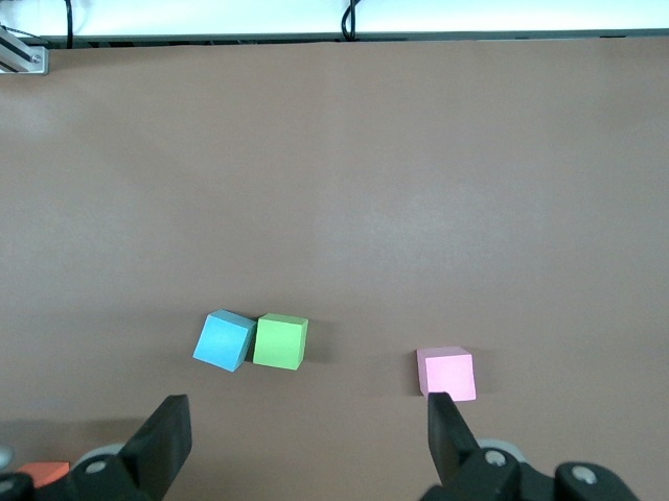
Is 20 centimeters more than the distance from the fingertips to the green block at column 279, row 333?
no
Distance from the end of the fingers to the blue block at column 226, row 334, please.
Estimated at 40.0 centimeters.
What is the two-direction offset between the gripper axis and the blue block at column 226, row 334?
To center the blue block at column 226, row 334 on the tool axis, the gripper moves 13.3 centimeters left and 9.3 centimeters down.
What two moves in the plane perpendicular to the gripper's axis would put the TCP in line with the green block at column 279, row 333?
The gripper should go 6.1 centimeters left and 9.0 centimeters down.
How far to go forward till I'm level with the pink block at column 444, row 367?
35.2 centimeters or so.
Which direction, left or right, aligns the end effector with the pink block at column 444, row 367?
Right for the pink block at column 444, row 367.
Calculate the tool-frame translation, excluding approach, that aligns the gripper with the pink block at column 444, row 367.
The sideways and vertical offset from the gripper's axis to the pink block at column 444, row 367 is 15.6 centimeters right and 13.5 centimeters down.
